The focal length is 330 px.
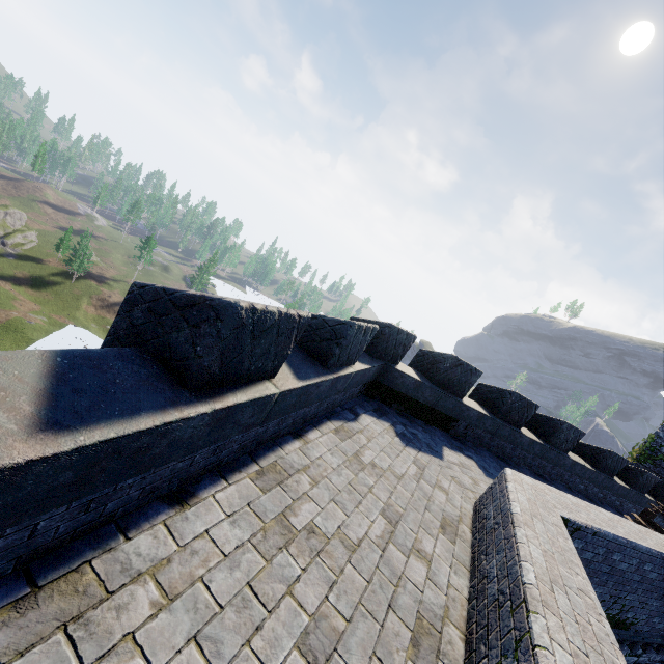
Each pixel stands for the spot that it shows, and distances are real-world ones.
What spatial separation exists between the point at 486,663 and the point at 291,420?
3261 mm

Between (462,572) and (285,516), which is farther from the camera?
(462,572)

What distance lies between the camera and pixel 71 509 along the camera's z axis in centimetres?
217

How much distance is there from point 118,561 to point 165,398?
3.95 ft

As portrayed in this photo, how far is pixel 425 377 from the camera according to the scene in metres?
9.91

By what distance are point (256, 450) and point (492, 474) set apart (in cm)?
737

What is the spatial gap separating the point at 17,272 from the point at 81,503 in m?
73.7

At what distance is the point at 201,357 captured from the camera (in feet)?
9.25

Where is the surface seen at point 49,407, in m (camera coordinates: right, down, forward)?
(-1.70, 0.45, 2.00)

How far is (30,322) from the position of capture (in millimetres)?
46000

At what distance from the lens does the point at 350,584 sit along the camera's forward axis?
3.40 m

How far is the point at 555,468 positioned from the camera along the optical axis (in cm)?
1213

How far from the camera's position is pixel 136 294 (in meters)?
3.18

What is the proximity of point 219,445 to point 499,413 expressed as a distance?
32.8 feet

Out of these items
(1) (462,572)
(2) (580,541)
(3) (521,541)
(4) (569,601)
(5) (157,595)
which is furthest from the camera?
(2) (580,541)

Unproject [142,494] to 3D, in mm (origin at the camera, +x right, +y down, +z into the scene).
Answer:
(-1584, 1358, 2777)

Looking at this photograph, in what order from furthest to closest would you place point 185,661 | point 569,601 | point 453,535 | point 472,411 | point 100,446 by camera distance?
point 472,411, point 453,535, point 569,601, point 185,661, point 100,446

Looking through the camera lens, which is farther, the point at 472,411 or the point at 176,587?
the point at 472,411

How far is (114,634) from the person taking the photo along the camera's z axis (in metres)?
2.10

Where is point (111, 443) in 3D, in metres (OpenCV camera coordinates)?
(-1.38, 0.70, 2.08)

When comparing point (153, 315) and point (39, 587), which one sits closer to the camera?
point (39, 587)

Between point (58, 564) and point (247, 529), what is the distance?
4.93ft

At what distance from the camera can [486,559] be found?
4.51 meters
